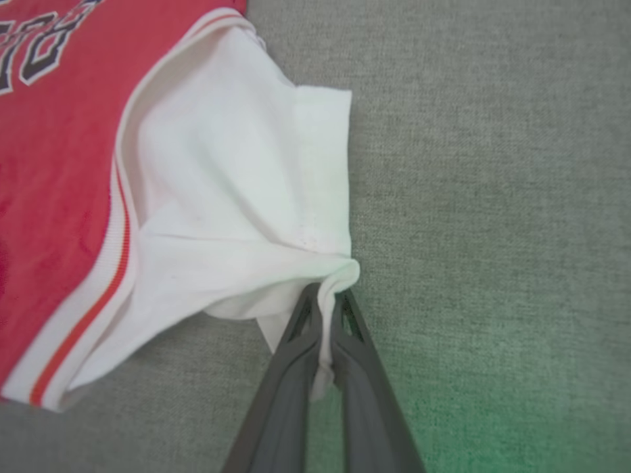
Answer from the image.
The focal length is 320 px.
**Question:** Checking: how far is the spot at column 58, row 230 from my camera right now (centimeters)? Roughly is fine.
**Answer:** about 13 centimeters

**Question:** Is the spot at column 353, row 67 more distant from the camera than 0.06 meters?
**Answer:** yep

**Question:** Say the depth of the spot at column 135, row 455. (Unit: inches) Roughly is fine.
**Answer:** about 4 inches

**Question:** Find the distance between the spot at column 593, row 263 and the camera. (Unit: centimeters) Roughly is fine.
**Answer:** about 9 centimeters

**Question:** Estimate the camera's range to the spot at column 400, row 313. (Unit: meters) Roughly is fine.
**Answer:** about 0.10 meters

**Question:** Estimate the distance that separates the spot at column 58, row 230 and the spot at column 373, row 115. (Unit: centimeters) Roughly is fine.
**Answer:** about 13 centimeters

